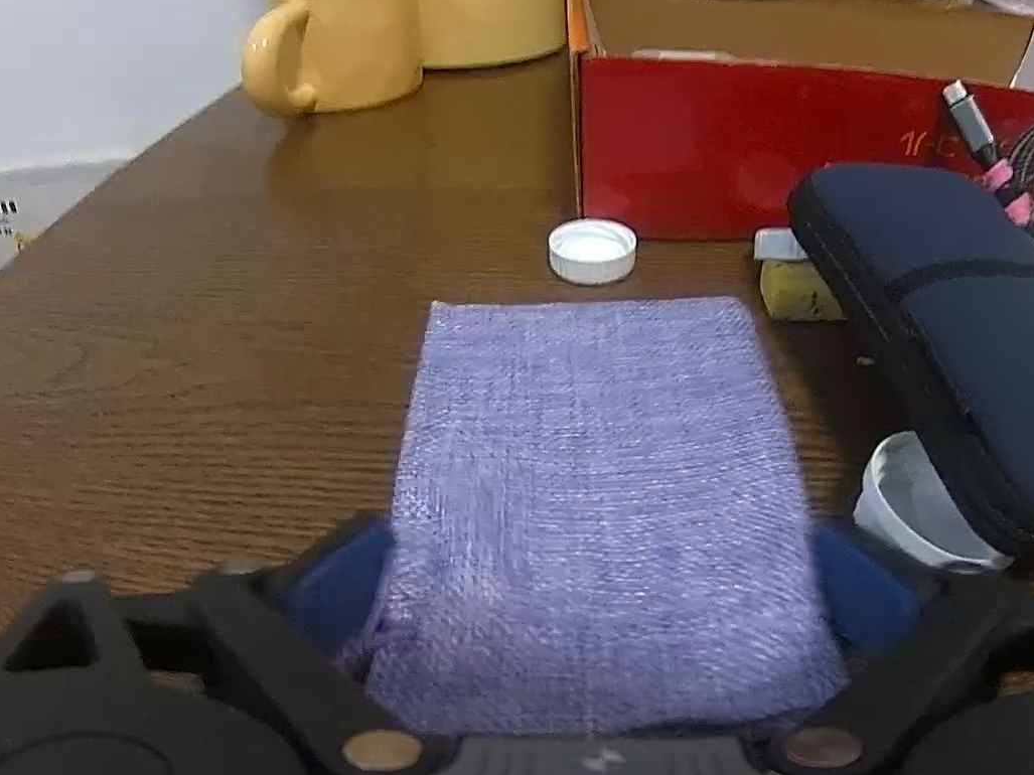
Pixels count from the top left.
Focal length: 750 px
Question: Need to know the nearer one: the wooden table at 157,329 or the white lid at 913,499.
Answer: white lid

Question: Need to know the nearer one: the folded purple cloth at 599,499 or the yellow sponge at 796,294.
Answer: folded purple cloth

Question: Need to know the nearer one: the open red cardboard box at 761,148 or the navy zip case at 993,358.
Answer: navy zip case

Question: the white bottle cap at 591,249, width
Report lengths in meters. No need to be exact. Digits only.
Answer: 0.03

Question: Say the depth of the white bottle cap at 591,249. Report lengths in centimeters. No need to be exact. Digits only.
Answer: 25

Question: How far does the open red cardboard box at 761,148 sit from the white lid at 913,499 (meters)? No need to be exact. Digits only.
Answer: 0.15

